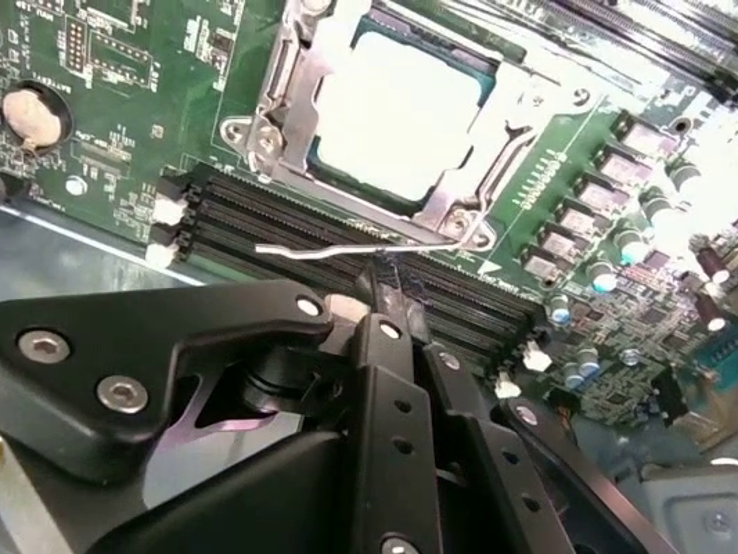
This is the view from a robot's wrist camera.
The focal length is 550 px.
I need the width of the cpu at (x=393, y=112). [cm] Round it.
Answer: Approx. 5cm.
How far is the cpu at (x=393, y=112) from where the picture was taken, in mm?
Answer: Approx. 164mm.
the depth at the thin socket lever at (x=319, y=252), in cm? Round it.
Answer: Approx. 21cm.
